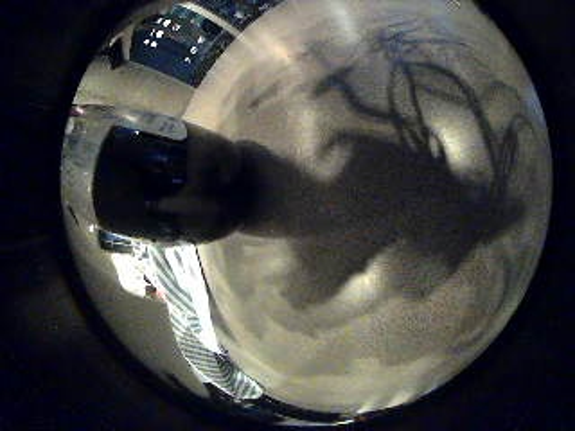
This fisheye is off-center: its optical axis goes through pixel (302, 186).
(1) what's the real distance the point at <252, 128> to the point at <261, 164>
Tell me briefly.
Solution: They're about 28 millimeters apart.
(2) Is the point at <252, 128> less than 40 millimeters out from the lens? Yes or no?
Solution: no
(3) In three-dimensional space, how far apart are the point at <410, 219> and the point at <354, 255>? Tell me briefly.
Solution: It's about 20 millimeters.
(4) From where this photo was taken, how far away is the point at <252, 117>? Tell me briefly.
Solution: Somewhere near 80 millimeters.
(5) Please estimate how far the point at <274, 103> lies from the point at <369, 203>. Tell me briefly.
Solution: I get 72 millimeters.
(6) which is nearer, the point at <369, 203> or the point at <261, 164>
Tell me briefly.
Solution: The point at <369, 203> is the nearer one.
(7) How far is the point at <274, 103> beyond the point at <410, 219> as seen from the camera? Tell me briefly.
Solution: 40 millimeters more distance.
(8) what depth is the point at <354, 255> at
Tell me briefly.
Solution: The point at <354, 255> sits about 38 millimeters away.
